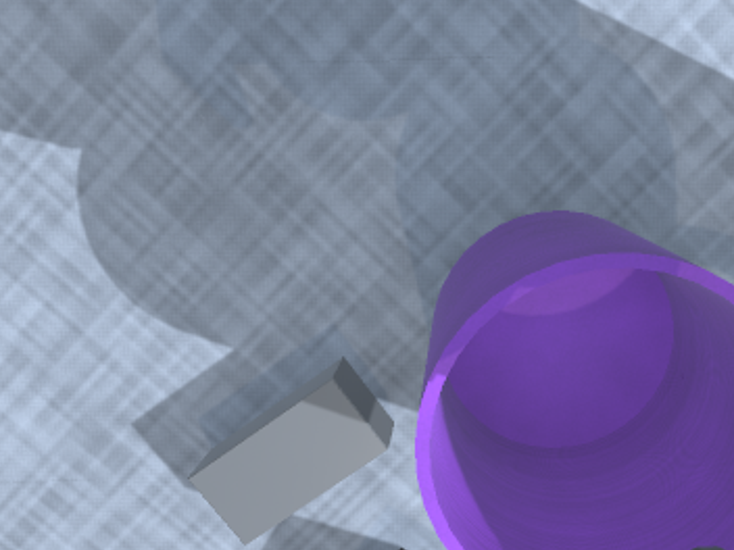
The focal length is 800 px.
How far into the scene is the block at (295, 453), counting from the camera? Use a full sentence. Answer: The block at (295, 453) is at a depth of 25 cm.
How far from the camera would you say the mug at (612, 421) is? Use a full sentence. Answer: The camera is separated from the mug at (612, 421) by 26 cm.
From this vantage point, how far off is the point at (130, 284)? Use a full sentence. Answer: The range from the camera to the point at (130, 284) is 27 cm.
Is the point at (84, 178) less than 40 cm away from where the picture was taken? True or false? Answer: true
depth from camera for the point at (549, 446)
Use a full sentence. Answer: The point at (549, 446) appears at a camera distance of 26 cm.
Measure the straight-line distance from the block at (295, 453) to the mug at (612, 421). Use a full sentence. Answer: The distance from the block at (295, 453) to the mug at (612, 421) is 10 cm.
